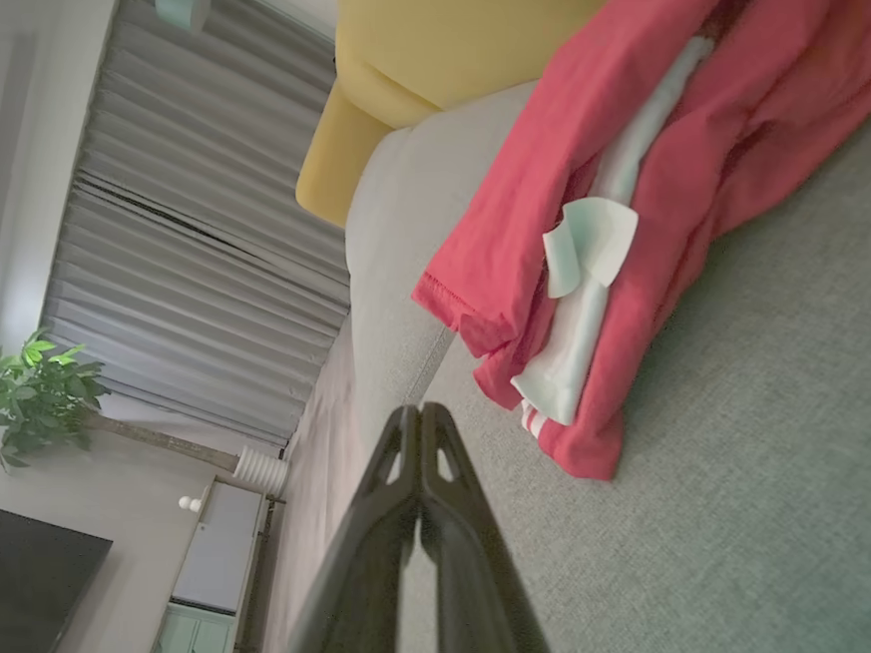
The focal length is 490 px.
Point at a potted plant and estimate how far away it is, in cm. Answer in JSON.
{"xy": [35, 392], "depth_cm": 290.9}
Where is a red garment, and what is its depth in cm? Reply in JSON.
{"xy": [675, 152], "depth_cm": 15.4}
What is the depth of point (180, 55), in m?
3.07
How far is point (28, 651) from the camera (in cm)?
204.6
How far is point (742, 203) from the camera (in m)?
0.16
